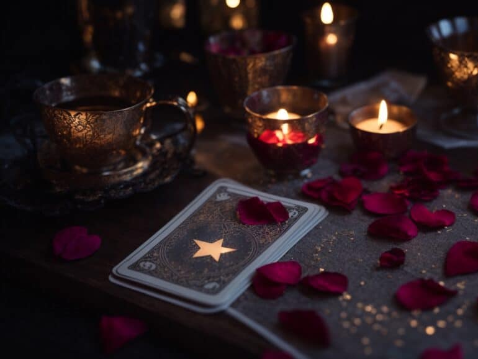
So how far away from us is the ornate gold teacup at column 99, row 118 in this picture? 66.5 cm
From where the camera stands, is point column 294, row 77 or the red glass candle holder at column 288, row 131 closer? The red glass candle holder at column 288, row 131
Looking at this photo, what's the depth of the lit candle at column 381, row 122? 73.9 cm
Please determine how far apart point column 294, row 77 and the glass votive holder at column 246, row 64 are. 13.8 cm
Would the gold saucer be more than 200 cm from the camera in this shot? No
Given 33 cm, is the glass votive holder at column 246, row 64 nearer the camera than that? No
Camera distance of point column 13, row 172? 69.9 cm
